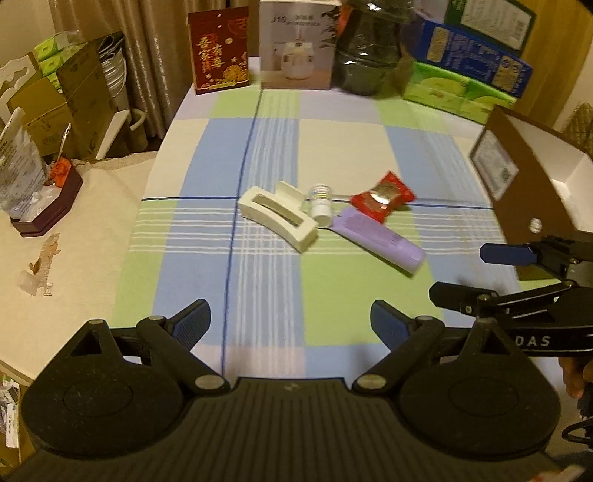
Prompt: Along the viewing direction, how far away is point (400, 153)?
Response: 38.1 cm

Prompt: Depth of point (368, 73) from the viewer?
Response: 41.6 cm

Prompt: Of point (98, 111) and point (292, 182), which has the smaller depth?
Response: Point (292, 182)

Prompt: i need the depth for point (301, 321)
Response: 24.2 cm

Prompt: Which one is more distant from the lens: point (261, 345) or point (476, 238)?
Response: Point (476, 238)

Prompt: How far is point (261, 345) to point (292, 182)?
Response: 19.6 cm

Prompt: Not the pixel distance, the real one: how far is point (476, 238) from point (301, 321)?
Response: 25.2 cm

